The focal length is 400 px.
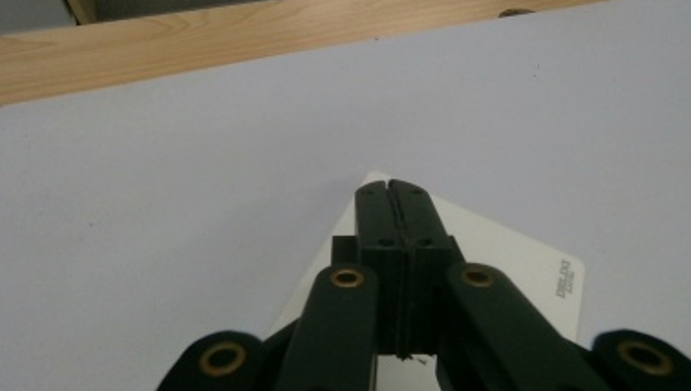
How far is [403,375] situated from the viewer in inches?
4.09

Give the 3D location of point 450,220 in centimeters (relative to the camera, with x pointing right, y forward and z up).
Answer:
(3.8, 14.3, -0.9)

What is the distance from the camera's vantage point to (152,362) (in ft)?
0.432

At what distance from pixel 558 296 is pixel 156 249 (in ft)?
0.481

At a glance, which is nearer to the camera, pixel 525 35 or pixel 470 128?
pixel 470 128

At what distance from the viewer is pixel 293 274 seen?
0.503 feet

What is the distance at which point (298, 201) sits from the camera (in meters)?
0.173

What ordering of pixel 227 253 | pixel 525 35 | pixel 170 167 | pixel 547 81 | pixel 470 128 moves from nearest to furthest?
pixel 227 253 < pixel 170 167 < pixel 470 128 < pixel 547 81 < pixel 525 35

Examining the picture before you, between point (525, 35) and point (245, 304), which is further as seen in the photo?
point (525, 35)

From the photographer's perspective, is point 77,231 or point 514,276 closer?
point 514,276

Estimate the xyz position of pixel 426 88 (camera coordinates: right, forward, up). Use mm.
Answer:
(46, 223, 60)

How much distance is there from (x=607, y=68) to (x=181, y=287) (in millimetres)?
275

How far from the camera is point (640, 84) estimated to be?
0.242 metres

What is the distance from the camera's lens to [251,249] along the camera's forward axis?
0.158m

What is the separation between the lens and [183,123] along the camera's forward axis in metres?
0.194

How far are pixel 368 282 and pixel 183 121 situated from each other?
15.7 centimetres

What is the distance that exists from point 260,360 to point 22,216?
0.156 m

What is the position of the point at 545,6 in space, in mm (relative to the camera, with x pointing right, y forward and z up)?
(169, 330, 159)

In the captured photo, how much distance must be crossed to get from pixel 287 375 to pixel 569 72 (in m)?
0.262

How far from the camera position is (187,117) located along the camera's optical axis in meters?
0.196

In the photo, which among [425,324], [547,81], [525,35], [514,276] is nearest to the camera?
[425,324]

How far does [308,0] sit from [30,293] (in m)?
0.261

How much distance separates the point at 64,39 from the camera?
25.6 cm
